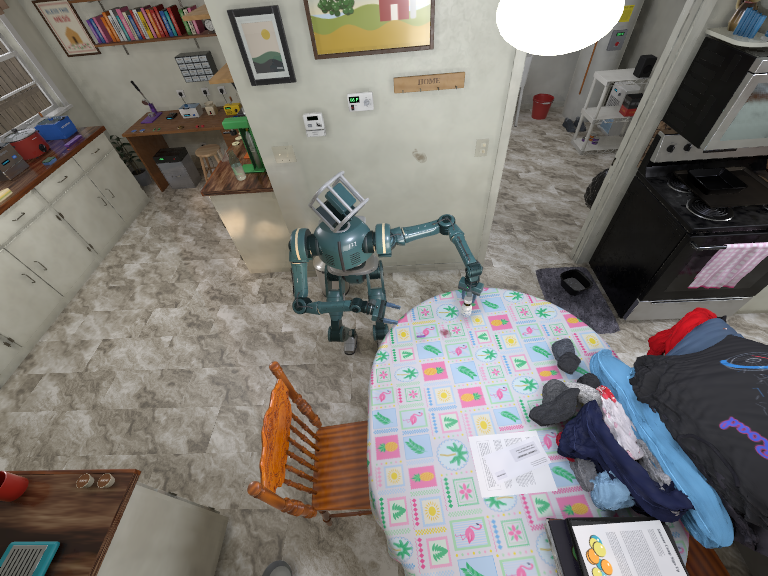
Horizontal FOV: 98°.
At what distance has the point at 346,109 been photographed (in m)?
2.037

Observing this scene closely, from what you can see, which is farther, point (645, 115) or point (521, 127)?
point (521, 127)

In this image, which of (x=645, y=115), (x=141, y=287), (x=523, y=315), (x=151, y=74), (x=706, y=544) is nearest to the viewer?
(x=706, y=544)

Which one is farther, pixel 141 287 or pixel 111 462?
pixel 141 287

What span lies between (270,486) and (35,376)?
2767 mm

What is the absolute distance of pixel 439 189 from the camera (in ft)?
8.029

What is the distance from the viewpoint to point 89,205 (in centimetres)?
338.4

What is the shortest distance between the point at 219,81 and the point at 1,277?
237.7 cm

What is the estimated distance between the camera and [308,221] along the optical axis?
2.666 meters

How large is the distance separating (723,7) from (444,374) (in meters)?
2.279

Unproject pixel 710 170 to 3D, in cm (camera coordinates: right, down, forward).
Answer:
(206.7, -74.4, 213.6)

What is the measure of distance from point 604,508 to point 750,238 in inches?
71.98

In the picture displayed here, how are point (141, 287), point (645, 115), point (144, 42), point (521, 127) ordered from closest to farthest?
point (645, 115) → point (141, 287) → point (144, 42) → point (521, 127)

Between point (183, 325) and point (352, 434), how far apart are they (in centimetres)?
196.4

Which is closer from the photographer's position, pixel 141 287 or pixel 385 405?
pixel 385 405

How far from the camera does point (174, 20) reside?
3355 millimetres

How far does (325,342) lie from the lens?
2644 mm

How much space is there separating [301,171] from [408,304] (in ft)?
4.331

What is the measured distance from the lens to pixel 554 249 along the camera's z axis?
3129mm

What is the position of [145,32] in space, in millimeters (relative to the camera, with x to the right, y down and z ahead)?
(-2424, -2597, 3429)

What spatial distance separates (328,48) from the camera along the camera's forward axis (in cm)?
179.7

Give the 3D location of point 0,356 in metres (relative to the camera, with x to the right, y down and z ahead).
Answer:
(-2.936, 0.524, 2.583)

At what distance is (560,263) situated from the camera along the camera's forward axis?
9.868ft
